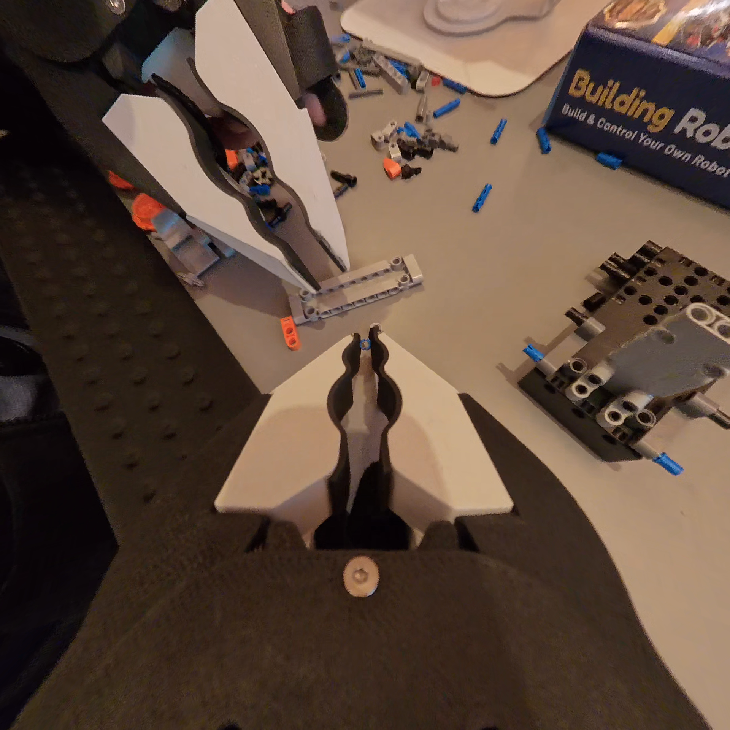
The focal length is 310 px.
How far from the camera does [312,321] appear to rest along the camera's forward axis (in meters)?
0.206

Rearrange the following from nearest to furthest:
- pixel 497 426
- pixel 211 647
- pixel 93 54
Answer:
pixel 211 647, pixel 497 426, pixel 93 54

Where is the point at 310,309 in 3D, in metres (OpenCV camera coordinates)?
(-0.036, -0.037, 0.202)

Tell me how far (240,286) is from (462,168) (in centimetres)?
19.1

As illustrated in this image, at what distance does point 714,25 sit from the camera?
0.540ft

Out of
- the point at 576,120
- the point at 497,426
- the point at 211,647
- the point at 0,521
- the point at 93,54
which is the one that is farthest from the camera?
the point at 576,120

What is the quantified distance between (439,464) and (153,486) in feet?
0.535

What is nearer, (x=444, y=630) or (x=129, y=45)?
(x=444, y=630)

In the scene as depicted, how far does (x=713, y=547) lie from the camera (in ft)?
0.451

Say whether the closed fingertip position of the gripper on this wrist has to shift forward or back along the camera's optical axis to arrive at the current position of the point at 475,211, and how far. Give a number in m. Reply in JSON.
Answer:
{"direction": "forward", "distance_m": 0.067}

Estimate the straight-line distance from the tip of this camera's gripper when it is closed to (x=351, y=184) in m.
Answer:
0.154

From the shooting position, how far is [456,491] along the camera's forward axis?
0.067 meters

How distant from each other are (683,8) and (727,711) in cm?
34.2

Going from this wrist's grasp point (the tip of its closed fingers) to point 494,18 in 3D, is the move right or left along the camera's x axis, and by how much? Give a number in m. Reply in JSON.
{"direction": "right", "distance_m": 0.117}

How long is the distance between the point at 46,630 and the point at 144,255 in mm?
259

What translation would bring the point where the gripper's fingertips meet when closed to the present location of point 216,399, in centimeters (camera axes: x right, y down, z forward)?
(-8.6, 3.5, 2.4)

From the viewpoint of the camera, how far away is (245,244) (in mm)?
140

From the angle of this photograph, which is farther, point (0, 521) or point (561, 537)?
point (0, 521)

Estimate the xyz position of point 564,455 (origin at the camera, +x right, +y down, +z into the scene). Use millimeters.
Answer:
(103, 47, 159)

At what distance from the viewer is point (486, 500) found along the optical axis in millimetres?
65

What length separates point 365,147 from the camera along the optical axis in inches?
10.11

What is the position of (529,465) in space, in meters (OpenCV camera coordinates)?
(0.039, 0.024, 0.073)

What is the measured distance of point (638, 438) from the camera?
13.0 cm

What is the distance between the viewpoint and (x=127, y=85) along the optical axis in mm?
118

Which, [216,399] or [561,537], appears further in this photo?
[216,399]

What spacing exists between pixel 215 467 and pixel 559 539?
0.074 m

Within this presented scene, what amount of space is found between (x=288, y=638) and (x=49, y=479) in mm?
229
